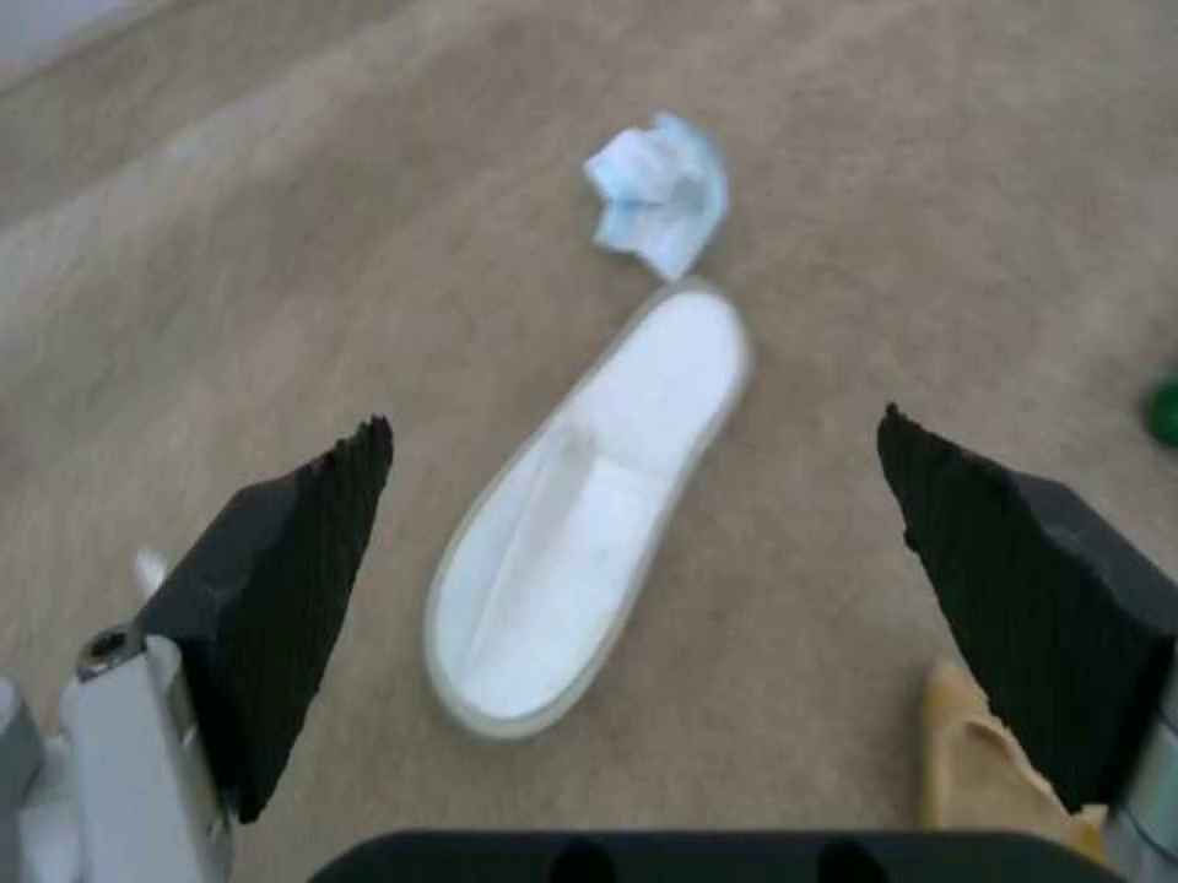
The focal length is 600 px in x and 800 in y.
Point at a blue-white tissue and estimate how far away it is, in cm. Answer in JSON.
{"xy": [660, 191], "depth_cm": 50.3}
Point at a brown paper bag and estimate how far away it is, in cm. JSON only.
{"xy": [982, 762], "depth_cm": 31.5}
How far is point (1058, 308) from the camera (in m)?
0.46
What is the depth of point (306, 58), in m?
0.61
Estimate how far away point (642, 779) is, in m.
0.35
